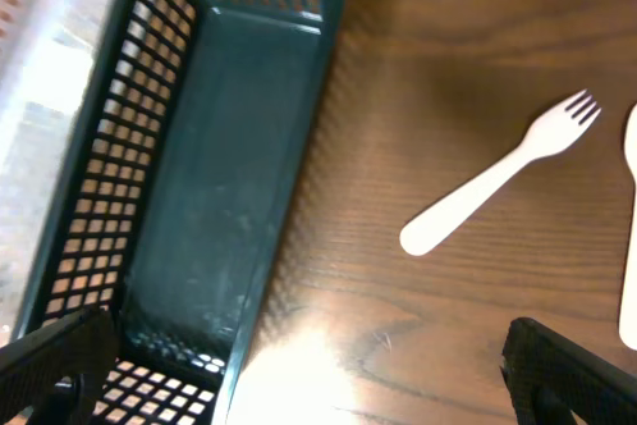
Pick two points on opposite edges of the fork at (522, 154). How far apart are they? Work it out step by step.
Real span ~ 16.1 cm
Edges: (402, 245), (594, 101)
Span in pixels = sqrt((594 - 402)**2 + (245 - 101)**2) = 240 px
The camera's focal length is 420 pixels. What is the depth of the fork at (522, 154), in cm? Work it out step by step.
Distance from the camera = focal length * real span / span in pixels = 420 * 16.1 / 240 = 28.2 cm
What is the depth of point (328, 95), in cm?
30.3
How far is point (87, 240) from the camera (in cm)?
27.8
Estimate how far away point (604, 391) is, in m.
0.06
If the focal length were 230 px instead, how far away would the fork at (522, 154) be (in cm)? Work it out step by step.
Distance from the camera = focal length * real span / span in pixels = 230 * 16.1 / 240 = 15.4 cm
